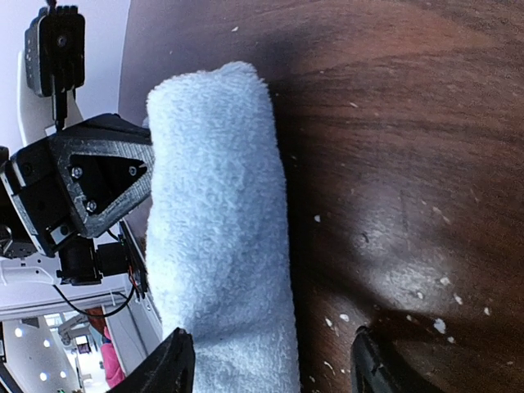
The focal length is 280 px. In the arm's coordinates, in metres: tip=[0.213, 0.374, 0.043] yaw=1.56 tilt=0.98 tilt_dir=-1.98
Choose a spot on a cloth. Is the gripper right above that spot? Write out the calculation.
Cloth: at (219, 247)
Going straight down, the gripper lands at: (325, 318)
Gap right in the picture ≈ -0.014 m
Gap up in the picture ≈ 0.037 m
Picture right, in the arm's axes = (cos(yaw), sin(yaw)) = (cos(1.56), sin(1.56)) = (0.011, 1.000)
Picture up, in the arm's axes = (-sin(yaw), cos(yaw)) = (-1.000, 0.011)
Move = gap right * picture right + gap up * picture up = -0.014 * (0.011, 1.000) + 0.037 * (-1.000, 0.011) = (-0.037, -0.014) m
Goal = tip + move = (0.213, 0.374) + (-0.037, -0.014) = (0.176, 0.360) m
Length of the move = sqrt((-0.037)^2 + (-0.014)^2) = 0.040 m
Lined up (within 0.02 m)? 0.040 >= 0.02, so no
